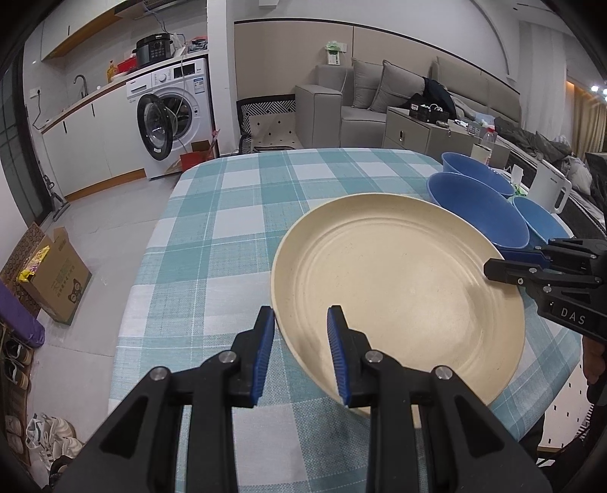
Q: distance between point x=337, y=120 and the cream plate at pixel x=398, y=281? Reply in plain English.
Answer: The direct distance between point x=337, y=120 and the cream plate at pixel x=398, y=281 works out to 1417 mm.
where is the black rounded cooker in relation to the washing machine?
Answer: it's on the counter above the washing machine.
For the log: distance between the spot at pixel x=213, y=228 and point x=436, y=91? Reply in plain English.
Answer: The vector from the spot at pixel x=213, y=228 to point x=436, y=91 has a length of 1969 mm.
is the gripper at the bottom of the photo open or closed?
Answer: it's open
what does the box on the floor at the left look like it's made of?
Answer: it looks like it's made of cardboard.
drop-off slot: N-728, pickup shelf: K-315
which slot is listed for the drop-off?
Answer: the drop-off slot is N-728.
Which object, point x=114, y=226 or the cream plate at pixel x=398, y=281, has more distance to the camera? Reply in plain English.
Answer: For point x=114, y=226 versus the cream plate at pixel x=398, y=281, the deeper object is point x=114, y=226.
